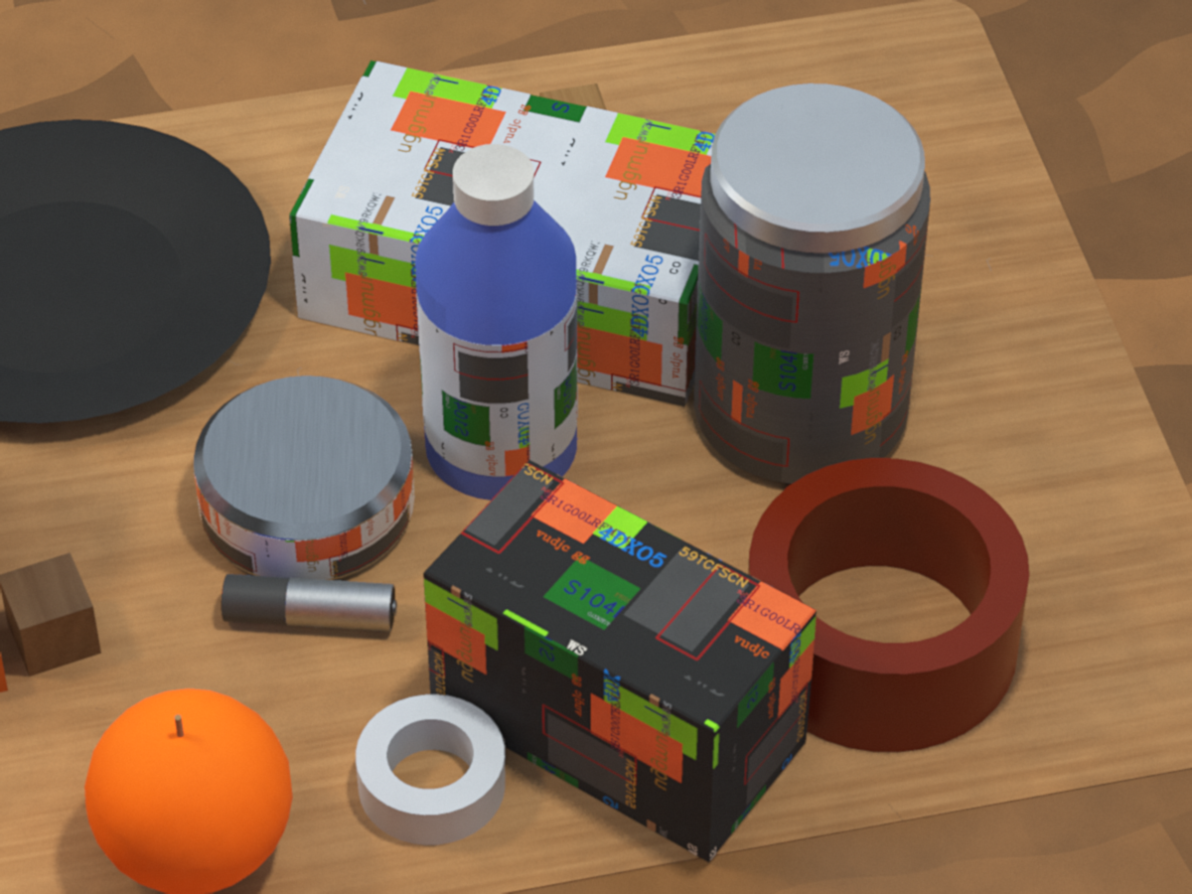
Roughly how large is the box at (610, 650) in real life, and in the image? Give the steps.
Actual span: about 15.3 cm
Edges: (440, 554), (795, 754)
Span in pixels = sqrt((795 - 440)^2 + (754 - 554)^2) = 407 px
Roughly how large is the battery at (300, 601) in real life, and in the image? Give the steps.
Actual span: about 6.7 cm
Edges: (221, 597), (397, 608)
Span in pixels = sqrt((397 - 221)^2 + (608 - 597)^2) = 176 px
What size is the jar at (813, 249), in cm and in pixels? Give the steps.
Actual span: about 15.6 cm
Edges: (806, 473), (819, 83)
Span in pixels = sqrt((819 - 806)^2 + (473 - 83)^2) = 390 px
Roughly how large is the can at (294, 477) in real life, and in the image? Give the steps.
Actual span: about 8.4 cm
Edges: (195, 477), (412, 477)
Span in pixels = 412 - 195 = 217 px
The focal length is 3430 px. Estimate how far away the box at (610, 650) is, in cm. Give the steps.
Depth = focal length * actual span / span in pixels = 3430 * 15.3 / 407 = 128.9 cm
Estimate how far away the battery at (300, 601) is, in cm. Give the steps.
Depth = focal length * actual span / span in pixels = 3430 * 6.7 / 176 = 130.6 cm
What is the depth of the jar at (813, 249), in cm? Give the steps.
Depth = focal length * actual span / span in pixels = 3430 * 15.6 / 390 = 137.2 cm
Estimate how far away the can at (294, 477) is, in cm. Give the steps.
Depth = focal length * actual span / span in pixels = 3430 * 8.4 / 217 = 132.8 cm
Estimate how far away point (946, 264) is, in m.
1.451
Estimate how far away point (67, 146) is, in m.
1.479
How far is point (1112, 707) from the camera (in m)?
1.295
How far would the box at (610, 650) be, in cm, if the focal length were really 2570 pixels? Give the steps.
Depth = focal length * actual span / span in pixels = 2570 * 15.3 / 407 = 96.6 cm
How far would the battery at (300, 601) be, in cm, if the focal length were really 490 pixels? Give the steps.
Depth = focal length * actual span / span in pixels = 490 * 6.7 / 176 = 18.7 cm
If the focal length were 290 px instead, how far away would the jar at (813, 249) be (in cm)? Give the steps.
Depth = focal length * actual span / span in pixels = 290 * 15.6 / 390 = 11.6 cm
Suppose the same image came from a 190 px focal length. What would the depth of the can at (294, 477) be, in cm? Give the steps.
Depth = focal length * actual span / span in pixels = 190 * 8.4 / 217 = 7.4 cm
